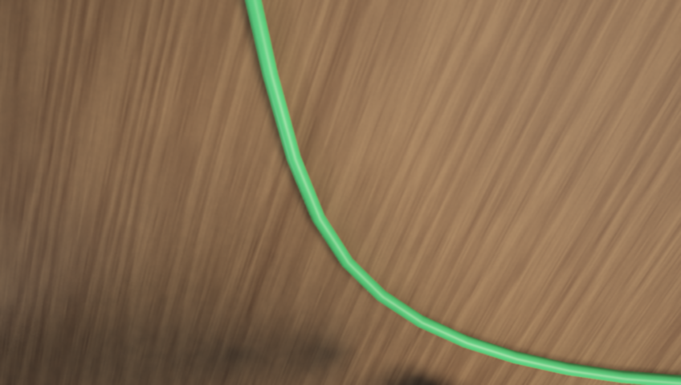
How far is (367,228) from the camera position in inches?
5.08

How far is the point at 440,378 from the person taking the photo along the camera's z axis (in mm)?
148

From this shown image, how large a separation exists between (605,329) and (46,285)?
0.167m

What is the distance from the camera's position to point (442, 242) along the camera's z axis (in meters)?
0.131

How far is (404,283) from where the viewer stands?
0.136 metres

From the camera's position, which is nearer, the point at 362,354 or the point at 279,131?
the point at 279,131

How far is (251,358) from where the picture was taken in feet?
0.474

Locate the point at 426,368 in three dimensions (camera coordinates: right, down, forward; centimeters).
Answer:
(2.7, 5.6, 14.7)

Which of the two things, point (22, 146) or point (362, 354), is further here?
point (362, 354)

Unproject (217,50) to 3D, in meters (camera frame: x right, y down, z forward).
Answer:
(-0.029, -0.034, 0.111)

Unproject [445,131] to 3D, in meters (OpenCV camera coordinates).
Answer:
(0.027, -0.016, 0.119)

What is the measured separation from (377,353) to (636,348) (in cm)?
8.1

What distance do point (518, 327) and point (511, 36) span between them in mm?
85

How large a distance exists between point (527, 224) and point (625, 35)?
0.172ft

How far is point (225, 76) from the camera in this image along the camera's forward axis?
0.373 ft

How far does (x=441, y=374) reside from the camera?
0.148 meters

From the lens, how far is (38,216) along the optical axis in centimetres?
12.6

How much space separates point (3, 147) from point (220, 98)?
5.8cm

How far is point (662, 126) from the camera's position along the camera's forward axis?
12.0 centimetres

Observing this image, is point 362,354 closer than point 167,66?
No

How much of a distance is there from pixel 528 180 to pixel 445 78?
0.036m
